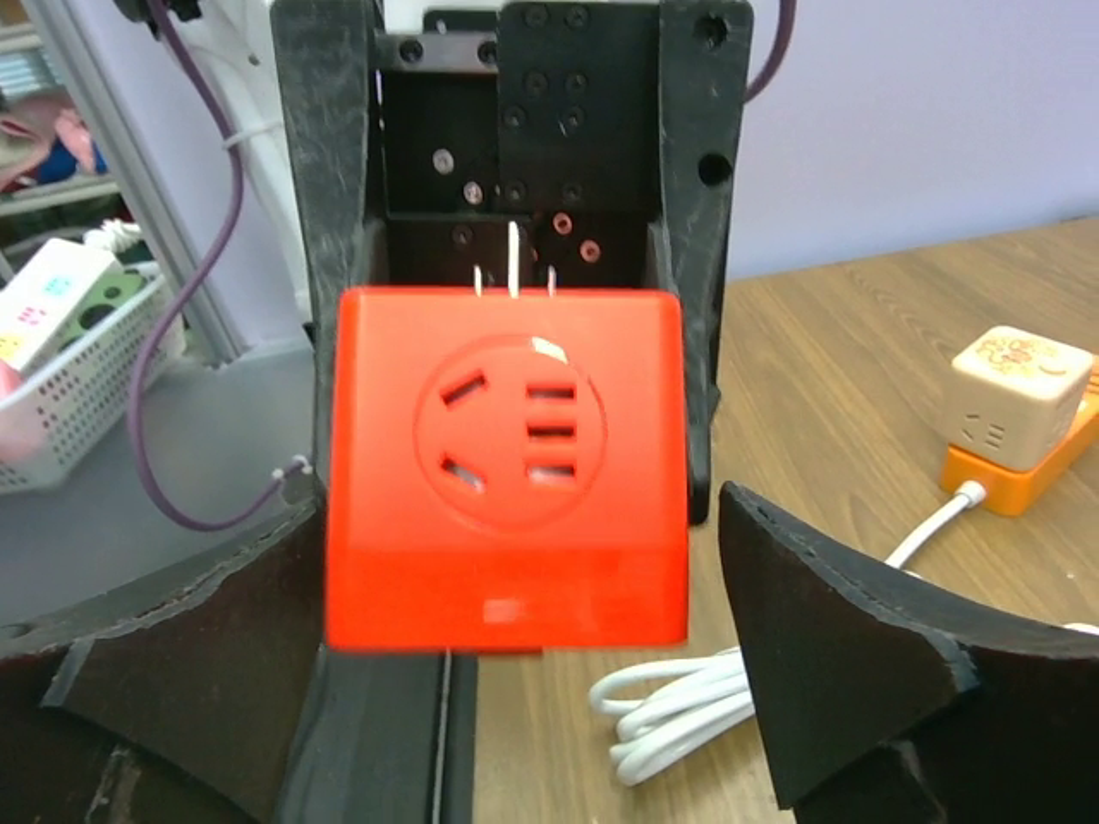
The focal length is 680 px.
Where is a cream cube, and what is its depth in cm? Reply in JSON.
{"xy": [1017, 385], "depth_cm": 36.3}
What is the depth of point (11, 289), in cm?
76.0
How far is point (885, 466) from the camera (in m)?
0.45
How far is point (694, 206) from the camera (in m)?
0.15
